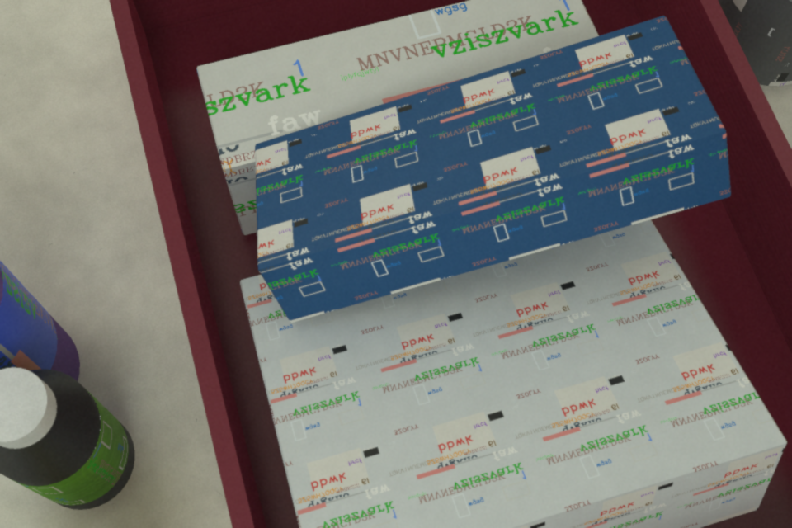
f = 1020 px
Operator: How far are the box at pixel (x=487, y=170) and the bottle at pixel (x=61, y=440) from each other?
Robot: ~21.0 cm
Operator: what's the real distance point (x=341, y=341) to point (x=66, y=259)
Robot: ~18.3 cm
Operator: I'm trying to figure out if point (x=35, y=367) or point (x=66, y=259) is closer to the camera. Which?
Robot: point (x=35, y=367)
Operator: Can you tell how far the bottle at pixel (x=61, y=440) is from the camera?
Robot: ~42.2 cm
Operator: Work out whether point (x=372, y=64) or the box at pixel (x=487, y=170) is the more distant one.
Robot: point (x=372, y=64)
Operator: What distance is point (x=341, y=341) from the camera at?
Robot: ~45.6 cm
